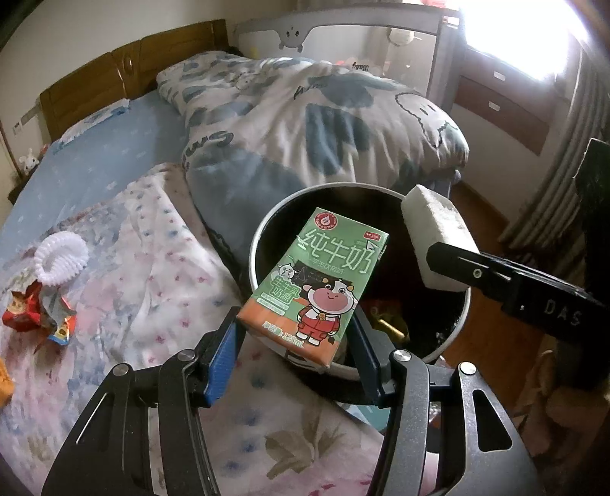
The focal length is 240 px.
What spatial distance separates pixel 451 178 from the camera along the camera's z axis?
0.52 meters

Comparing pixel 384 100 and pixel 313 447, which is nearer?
pixel 313 447

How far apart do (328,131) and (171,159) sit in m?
0.43

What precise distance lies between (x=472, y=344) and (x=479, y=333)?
72 mm

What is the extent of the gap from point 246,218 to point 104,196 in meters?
0.47

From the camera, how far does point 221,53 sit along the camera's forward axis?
4.329ft

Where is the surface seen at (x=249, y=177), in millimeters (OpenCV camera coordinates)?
(-69, -89, 284)

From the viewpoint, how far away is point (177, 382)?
5.8cm

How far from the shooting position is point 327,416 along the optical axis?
0.411ft

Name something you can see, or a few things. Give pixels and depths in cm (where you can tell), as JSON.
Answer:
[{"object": "white coiled ring", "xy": [62, 257]}, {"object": "bunched blue-white duvet", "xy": [305, 126], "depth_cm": 32.8}, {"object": "floral blanket", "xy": [151, 275], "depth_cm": 19.3}, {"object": "round white bin", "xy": [263, 228], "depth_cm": 20.6}, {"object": "foam block", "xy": [438, 237], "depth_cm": 13.4}, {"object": "green milk carton", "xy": [318, 282], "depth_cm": 11.1}]

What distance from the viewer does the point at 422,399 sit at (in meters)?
0.05

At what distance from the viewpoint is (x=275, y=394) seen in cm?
13.4

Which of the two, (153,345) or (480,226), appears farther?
(480,226)

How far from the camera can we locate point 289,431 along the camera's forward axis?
118 mm

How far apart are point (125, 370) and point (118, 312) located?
153 millimetres

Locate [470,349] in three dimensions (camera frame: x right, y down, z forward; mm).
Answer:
(692, 415, 731)

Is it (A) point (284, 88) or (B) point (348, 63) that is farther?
(B) point (348, 63)

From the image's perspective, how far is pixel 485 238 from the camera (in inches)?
43.69
